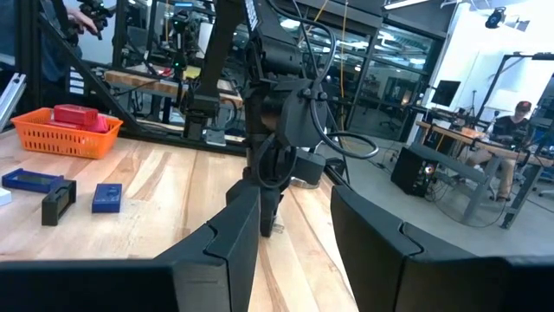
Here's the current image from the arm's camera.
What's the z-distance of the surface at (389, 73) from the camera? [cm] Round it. 473
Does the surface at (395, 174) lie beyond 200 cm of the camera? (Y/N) Y
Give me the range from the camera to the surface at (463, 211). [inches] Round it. 122
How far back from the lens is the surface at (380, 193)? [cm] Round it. 313
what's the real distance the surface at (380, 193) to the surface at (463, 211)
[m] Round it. 0.93
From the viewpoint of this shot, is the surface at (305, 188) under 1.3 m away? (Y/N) Y
